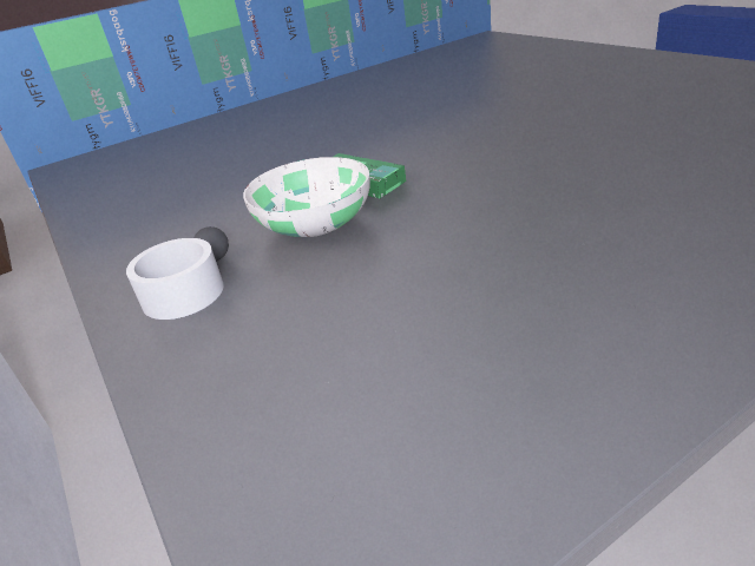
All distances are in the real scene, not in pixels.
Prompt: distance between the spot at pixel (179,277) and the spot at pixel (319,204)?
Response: 253 mm.

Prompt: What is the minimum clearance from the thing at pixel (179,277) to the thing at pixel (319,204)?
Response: 70 mm.

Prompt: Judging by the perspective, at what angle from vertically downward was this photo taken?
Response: 57°.

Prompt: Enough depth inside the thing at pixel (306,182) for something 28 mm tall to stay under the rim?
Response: Yes.

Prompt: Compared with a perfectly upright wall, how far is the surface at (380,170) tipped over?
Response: 90°.

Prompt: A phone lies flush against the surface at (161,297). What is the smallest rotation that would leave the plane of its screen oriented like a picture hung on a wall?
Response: 0°.

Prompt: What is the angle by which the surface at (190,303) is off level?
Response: 90°.

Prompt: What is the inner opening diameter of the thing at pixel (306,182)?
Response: 156 mm.

